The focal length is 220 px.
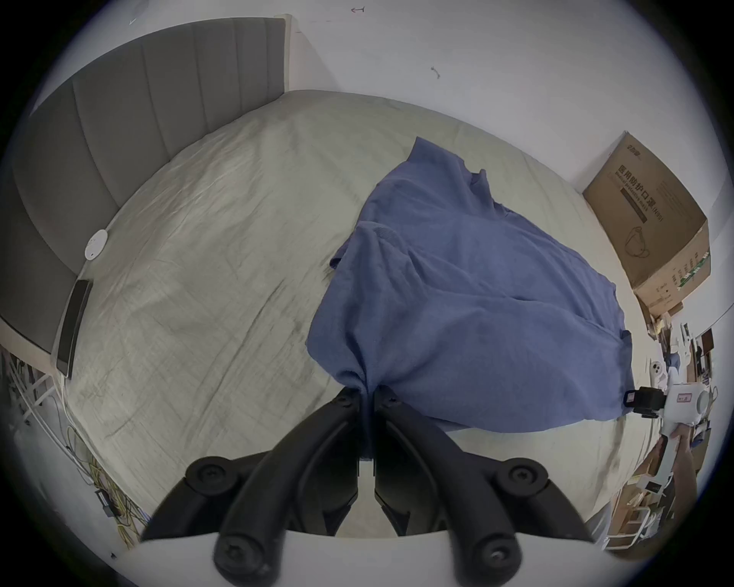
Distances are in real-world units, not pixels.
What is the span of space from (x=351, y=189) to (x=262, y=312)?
0.197 metres

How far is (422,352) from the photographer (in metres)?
0.164

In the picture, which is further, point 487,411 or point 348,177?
point 348,177

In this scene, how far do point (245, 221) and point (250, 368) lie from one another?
0.168 metres

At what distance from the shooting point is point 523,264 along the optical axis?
0.249 m

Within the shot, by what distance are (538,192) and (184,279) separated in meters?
0.741

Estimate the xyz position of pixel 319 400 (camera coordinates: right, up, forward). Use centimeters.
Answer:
(-3.6, -8.1, 15.1)

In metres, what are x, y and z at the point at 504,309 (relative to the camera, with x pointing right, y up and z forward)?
(0.146, -0.016, 0.202)

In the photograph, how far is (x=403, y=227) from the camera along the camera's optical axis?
242mm

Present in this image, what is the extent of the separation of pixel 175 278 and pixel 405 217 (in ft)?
0.909

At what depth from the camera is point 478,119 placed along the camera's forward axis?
62.2cm

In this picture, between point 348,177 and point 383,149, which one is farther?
point 383,149

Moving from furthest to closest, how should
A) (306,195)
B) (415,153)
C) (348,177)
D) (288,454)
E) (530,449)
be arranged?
(415,153) → (348,177) → (306,195) → (530,449) → (288,454)

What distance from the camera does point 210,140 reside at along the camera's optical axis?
0.331 m

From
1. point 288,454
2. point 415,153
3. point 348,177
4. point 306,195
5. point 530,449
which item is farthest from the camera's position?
point 415,153

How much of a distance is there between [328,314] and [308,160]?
0.271 m

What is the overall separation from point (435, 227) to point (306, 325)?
18.7 centimetres

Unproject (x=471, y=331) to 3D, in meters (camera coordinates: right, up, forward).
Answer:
(0.097, -0.034, 0.185)

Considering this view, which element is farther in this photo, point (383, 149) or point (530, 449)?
point (383, 149)

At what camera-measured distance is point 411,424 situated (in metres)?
0.070

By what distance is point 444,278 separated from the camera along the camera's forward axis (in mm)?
210

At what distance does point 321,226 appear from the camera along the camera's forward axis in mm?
231

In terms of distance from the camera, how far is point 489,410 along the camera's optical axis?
0.155m
